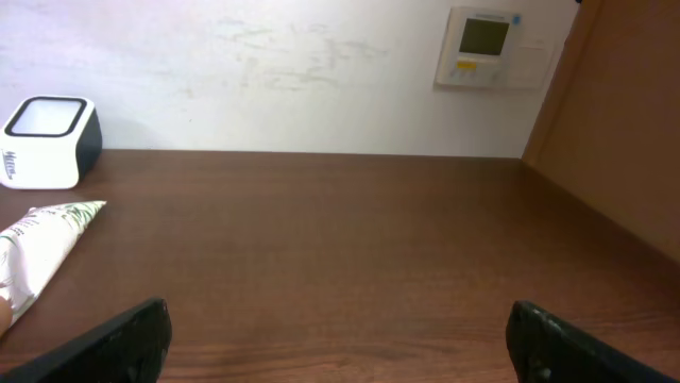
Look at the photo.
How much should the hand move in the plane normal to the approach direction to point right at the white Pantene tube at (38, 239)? The sideways and vertical offset from the gripper's axis to the white Pantene tube at (38, 239) is 276 mm to the left and 101 mm down.
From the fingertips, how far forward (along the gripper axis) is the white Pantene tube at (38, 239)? The remaining forward travel before the fingers are even with the white Pantene tube at (38, 239) is 194 mm.
